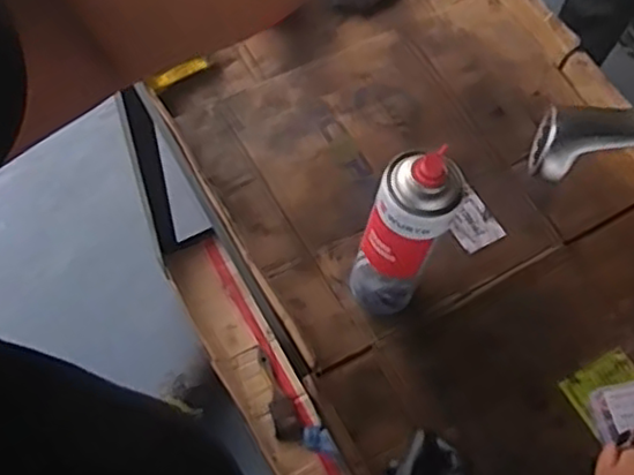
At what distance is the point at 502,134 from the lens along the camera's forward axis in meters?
0.85

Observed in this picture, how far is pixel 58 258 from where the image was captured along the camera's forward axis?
1692 millimetres

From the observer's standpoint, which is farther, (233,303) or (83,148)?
(83,148)

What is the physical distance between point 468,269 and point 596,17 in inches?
42.48

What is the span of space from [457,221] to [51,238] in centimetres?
119.3

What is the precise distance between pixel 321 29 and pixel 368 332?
38.9cm

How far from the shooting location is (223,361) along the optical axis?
1.49m

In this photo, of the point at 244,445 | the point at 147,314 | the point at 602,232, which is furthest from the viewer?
the point at 147,314

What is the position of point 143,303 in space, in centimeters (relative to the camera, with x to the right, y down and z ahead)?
(-39.7, 15.2, 167.5)

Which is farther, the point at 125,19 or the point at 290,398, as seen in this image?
the point at 290,398

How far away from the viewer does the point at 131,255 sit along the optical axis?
1.71m

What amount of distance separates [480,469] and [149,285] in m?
1.15

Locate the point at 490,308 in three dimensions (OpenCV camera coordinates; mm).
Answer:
(178, 73, 765)

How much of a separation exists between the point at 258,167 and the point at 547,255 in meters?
0.33

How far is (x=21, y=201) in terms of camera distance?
5.712ft

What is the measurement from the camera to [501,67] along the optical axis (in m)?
0.88

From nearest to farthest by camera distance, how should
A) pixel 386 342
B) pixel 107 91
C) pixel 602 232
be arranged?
pixel 107 91 < pixel 386 342 < pixel 602 232

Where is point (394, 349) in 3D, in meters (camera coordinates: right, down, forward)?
(0.076, 0.111, 0.731)

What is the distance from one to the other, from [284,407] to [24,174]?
869mm

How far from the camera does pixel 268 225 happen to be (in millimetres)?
778

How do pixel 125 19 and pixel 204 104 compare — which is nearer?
pixel 125 19

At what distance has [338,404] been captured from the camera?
0.70m

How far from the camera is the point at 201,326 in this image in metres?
1.51
